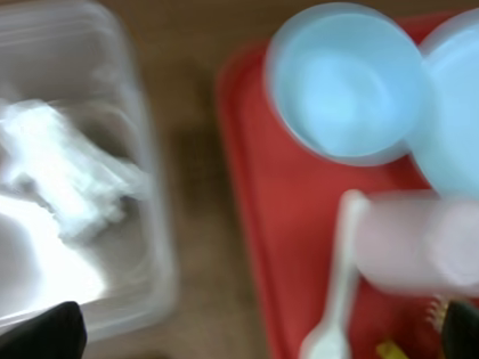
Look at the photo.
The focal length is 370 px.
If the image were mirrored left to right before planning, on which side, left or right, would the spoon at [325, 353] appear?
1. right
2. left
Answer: 2.
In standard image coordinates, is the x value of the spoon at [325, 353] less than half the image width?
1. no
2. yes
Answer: 1.
